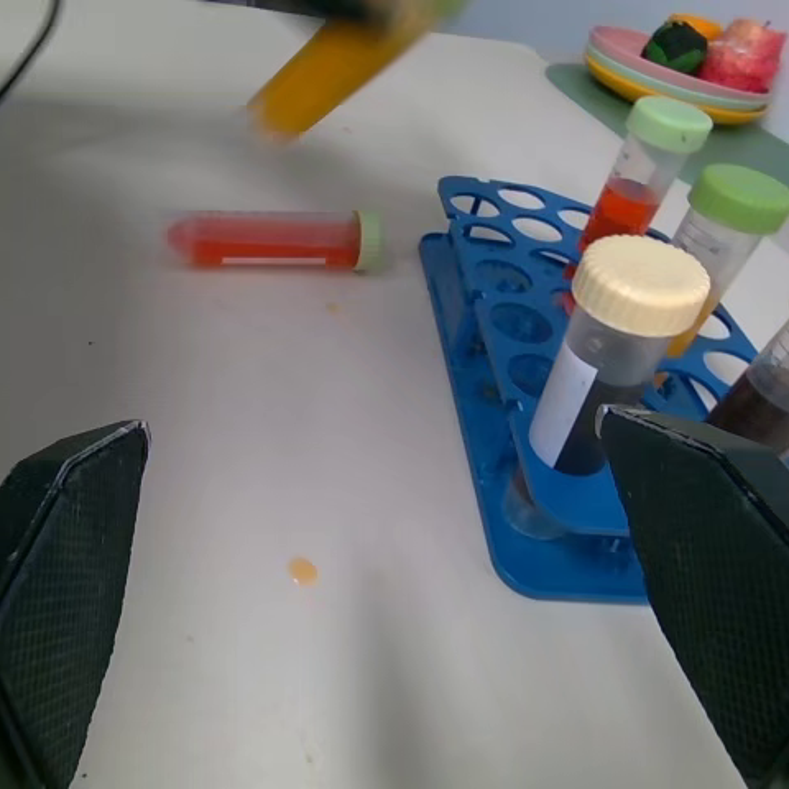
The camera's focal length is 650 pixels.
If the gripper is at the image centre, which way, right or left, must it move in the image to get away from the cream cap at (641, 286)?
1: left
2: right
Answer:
1
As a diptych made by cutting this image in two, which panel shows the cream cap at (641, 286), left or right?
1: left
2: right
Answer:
2
